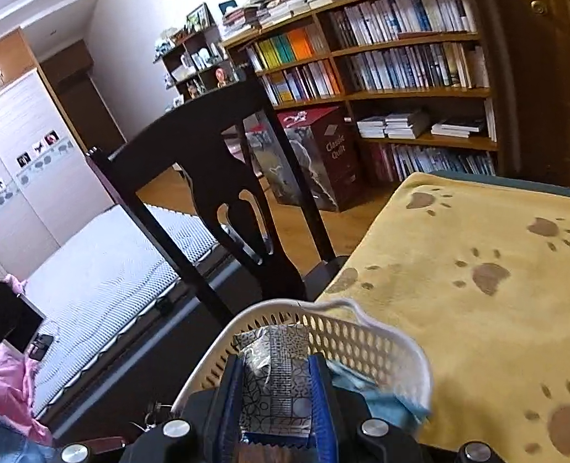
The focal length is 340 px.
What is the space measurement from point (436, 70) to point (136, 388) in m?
1.840

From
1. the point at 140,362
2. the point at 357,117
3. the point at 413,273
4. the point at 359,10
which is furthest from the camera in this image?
the point at 357,117

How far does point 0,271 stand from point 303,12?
374.8 cm

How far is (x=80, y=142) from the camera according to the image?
10.678 ft

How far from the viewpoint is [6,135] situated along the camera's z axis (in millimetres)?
2619

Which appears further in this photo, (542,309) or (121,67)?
(121,67)

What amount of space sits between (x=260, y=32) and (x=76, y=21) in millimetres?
3695

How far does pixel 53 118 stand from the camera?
297.1cm

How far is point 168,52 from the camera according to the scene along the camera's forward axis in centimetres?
268.0

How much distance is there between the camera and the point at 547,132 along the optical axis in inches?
48.51

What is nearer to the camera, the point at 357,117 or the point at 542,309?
the point at 542,309

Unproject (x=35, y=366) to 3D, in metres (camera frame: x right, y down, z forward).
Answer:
(-1.077, 0.539, 1.085)

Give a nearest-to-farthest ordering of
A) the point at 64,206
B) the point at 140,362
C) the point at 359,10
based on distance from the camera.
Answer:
the point at 140,362
the point at 359,10
the point at 64,206

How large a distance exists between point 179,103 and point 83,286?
7.016 ft

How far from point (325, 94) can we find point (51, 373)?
6.475 feet

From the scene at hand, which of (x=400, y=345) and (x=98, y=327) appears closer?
(x=400, y=345)

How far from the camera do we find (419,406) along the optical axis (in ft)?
0.537

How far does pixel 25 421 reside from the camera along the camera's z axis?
0.803 meters

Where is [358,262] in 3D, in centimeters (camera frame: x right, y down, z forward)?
(8.4, 3.5, 38.2)

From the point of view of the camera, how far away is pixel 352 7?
1.406m

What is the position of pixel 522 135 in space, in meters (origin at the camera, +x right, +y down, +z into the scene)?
(1.181, -0.524, 1.357)

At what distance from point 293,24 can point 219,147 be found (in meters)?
1.464

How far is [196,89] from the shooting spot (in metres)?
2.811
